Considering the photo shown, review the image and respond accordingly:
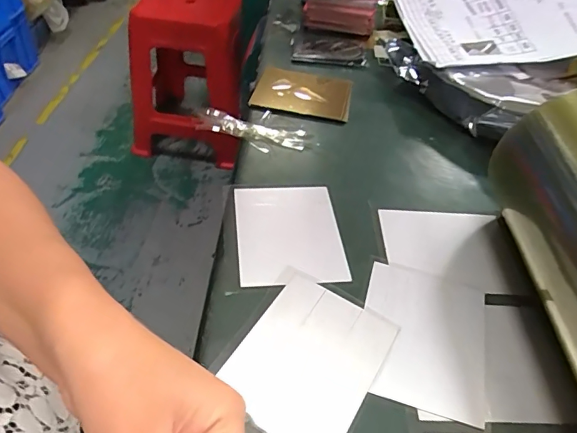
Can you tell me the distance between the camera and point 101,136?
5.148 feet

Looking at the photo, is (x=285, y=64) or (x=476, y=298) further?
(x=285, y=64)

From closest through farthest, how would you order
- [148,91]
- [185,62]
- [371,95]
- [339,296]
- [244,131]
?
[339,296], [244,131], [371,95], [148,91], [185,62]

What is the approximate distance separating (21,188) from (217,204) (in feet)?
3.42

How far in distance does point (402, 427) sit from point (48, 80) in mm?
1908

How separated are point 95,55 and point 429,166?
189.3cm

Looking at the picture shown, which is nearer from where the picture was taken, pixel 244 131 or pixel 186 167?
pixel 244 131

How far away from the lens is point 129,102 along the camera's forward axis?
1657 millimetres

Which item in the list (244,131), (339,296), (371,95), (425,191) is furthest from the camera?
(371,95)

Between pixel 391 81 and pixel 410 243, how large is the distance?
9.52 inches

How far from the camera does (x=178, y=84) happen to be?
176.0cm

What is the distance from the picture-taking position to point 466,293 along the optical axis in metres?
0.33

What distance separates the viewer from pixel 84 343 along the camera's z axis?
19.8 cm

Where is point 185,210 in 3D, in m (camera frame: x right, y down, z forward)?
(-0.320, -0.019, 1.391)

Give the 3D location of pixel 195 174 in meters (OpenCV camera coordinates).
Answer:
(-0.308, -0.141, 1.497)

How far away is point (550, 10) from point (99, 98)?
1596mm

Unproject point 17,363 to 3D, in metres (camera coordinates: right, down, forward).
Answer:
(-0.203, 0.110, 0.334)

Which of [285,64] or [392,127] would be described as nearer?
[392,127]

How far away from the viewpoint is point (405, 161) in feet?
1.39

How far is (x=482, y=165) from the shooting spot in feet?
1.40

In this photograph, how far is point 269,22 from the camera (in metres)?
0.62

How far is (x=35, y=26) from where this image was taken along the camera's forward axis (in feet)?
6.16

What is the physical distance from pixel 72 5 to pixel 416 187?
2.28 m
